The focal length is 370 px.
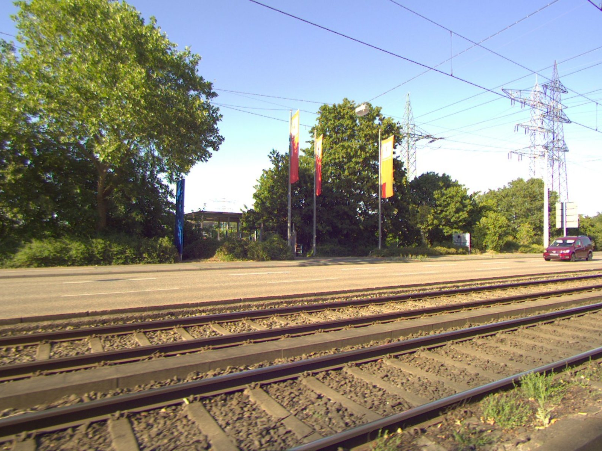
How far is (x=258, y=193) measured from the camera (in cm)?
3618

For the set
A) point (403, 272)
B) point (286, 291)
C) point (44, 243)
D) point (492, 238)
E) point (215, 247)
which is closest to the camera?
point (286, 291)

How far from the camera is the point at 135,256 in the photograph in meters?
19.4

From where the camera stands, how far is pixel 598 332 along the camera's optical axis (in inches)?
266

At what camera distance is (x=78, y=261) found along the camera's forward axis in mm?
17888

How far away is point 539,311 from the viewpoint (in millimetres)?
8399

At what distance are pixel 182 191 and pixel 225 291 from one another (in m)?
13.2

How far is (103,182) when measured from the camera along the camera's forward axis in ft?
67.0

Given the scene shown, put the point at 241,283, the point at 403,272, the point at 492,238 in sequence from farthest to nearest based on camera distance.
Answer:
1. the point at 492,238
2. the point at 403,272
3. the point at 241,283

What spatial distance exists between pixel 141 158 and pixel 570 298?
949 inches

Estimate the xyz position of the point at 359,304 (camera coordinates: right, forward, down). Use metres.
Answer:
(1.39, 8.93, 1.82)

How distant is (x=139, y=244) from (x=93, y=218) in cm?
278

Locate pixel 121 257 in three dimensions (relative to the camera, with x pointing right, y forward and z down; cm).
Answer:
(-947, 1903, 161)

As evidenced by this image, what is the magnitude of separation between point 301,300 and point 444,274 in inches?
343

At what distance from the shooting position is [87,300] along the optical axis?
8580 millimetres

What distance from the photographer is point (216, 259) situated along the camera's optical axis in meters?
22.2

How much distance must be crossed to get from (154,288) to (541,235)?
153 ft

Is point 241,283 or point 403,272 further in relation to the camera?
point 403,272

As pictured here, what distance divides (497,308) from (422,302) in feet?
6.21

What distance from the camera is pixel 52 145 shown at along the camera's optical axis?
19211mm

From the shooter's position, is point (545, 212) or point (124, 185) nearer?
point (124, 185)

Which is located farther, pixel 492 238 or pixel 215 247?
pixel 492 238

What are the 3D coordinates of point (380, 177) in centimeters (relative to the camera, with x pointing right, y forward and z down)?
(635, 2997, -370)
